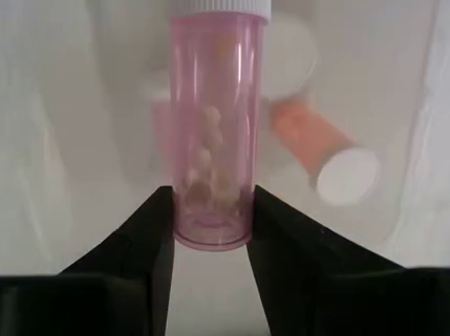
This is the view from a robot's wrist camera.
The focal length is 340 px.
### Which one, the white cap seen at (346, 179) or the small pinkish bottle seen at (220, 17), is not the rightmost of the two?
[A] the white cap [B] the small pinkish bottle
B

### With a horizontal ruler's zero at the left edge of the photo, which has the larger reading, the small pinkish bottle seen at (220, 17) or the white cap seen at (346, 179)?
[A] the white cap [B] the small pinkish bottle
A

